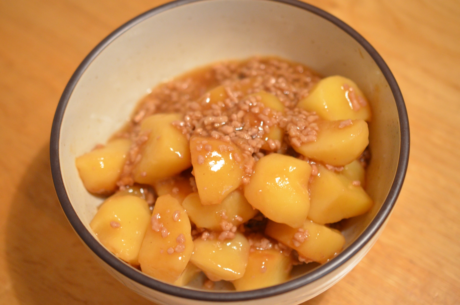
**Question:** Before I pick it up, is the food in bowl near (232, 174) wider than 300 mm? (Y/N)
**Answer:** N

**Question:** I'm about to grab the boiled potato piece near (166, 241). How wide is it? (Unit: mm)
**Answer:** Roughly 19 mm

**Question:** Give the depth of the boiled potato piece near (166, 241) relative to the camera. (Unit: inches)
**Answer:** Roughly 7.1 in

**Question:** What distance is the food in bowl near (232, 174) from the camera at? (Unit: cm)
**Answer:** Roughly 18.5 cm

